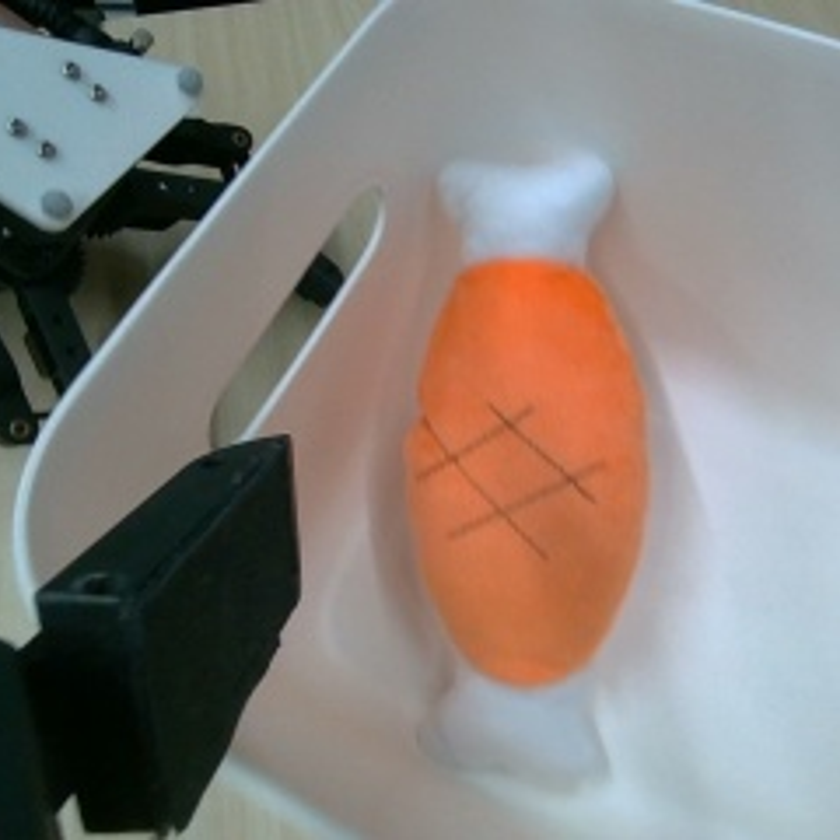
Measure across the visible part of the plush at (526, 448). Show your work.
Real size ≈ 18.9 cm
Opposite edges: (526, 166), (526, 775)
Size in the image = 775 - 166 = 609 px
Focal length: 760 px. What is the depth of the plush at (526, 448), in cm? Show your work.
Depth = focal length · real size / size in the image = 760 · 18.9 / 609 = 23.6 cm
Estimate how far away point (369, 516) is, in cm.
26.5
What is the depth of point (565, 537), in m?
0.23
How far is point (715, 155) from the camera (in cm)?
22.2
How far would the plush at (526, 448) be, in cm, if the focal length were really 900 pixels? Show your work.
Depth = focal length · real size / size in the image = 900 · 18.9 / 609 = 27.9 cm
